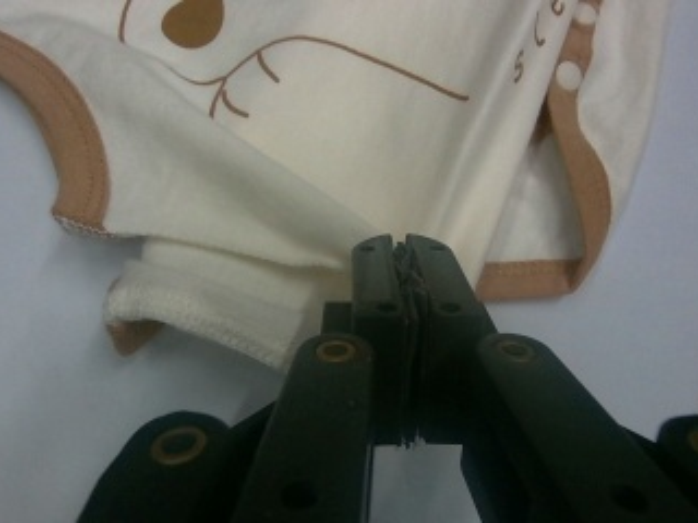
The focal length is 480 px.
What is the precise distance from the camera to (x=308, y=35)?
0.146 metres

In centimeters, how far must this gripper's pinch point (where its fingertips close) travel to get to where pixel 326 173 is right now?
4.0

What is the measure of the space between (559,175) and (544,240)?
21 mm

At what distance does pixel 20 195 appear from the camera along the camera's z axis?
127mm

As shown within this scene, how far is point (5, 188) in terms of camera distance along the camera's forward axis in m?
0.128

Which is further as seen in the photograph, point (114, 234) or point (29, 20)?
point (29, 20)

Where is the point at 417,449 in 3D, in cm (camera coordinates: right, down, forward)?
(1.6, 4.4, 10.9)

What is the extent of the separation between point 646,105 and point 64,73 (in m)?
0.175

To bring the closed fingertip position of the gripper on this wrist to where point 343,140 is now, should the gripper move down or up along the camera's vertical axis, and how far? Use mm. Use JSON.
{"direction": "up", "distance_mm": 42}

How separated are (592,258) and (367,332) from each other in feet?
0.254

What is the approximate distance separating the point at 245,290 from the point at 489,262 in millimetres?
63

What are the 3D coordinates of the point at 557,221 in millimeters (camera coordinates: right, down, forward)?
(57, -11, 130)

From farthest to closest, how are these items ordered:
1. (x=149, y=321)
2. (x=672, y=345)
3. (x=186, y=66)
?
(x=186, y=66) > (x=672, y=345) > (x=149, y=321)

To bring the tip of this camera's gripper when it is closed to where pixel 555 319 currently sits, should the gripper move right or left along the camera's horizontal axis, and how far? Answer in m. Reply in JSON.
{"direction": "right", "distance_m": 0.043}

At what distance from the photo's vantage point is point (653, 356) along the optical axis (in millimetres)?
120

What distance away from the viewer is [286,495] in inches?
1.93

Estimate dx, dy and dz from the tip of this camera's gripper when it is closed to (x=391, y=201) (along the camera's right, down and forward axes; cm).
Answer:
(0.0, -2.2, 0.4)

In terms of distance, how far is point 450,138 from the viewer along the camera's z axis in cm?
12.3

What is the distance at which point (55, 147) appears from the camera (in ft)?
0.416

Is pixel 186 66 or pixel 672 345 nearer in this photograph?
pixel 672 345

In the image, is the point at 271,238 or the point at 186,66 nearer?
the point at 271,238

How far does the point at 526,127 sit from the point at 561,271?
4.2 cm

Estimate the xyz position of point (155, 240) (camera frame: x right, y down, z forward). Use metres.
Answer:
(-0.042, -0.004, 0.103)

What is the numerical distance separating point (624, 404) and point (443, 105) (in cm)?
9.0

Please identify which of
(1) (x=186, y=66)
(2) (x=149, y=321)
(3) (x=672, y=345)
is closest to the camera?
(2) (x=149, y=321)

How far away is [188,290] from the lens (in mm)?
94

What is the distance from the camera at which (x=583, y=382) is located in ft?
0.384
